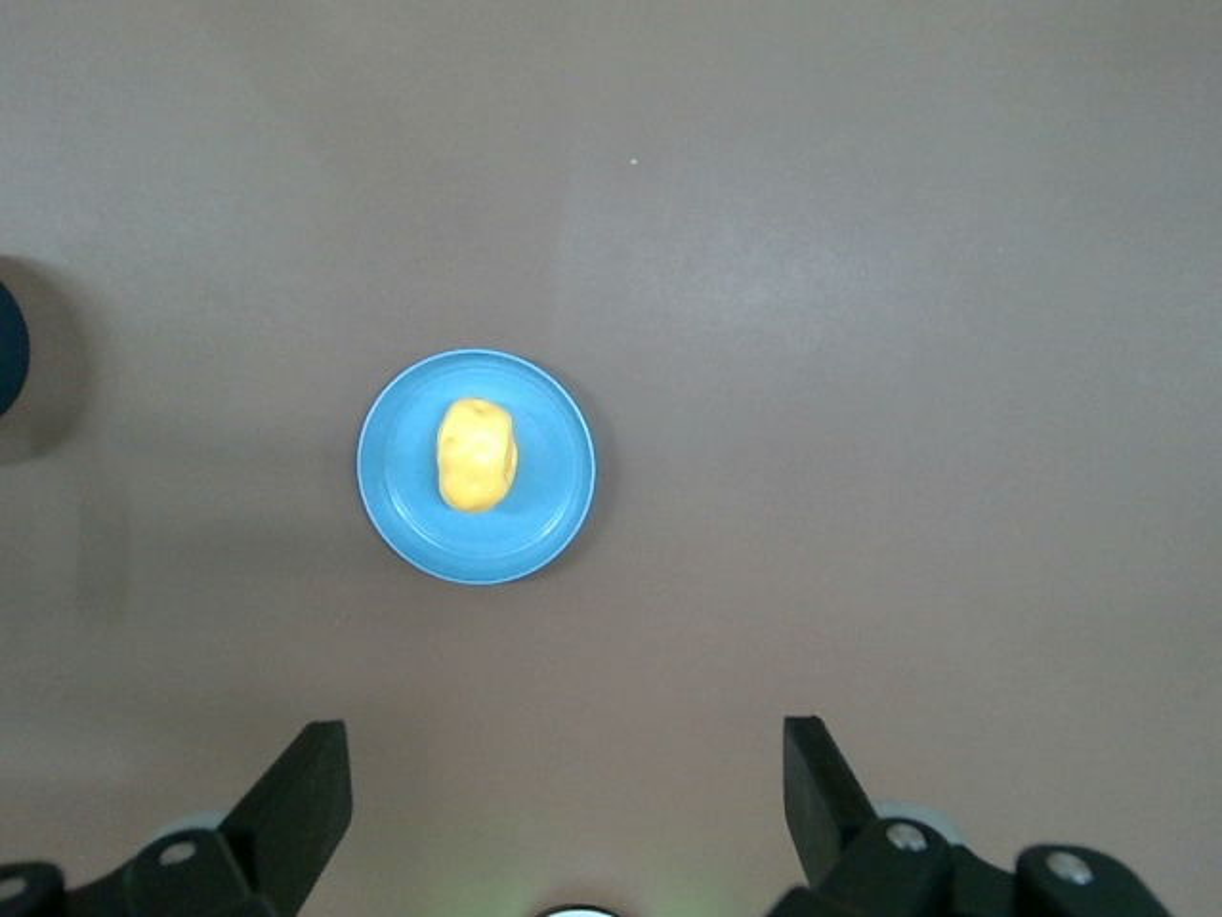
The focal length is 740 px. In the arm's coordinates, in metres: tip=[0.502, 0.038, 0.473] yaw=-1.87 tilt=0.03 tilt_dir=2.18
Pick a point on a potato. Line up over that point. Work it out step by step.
Potato: pixel (474, 455)
Going straight down, the gripper lands at: (606, 455)
Gap right in the image ≈ -0.103 m
Gap up in the image ≈ 0.008 m
Image right, in the arm's axes = (cos(yaw), sin(yaw)) = (cos(-1.87), sin(-1.87)) = (-0.295, -0.956)
Image up, in the arm's axes = (-sin(yaw), cos(yaw)) = (0.956, -0.295)
Move = gap right · image right + gap up · image up = -0.103 · (-0.295, -0.956) + 0.008 · (0.956, -0.295) = (0.038, 0.096) m
New position = tip + move = (0.502, 0.038) + (0.038, 0.096) = (0.540, 0.134) m
Length of the move = √(0.038² + 0.096²) = 0.103 m
Already lined up (within 0.02 m)? 0.103 ≥ 0.02, so no
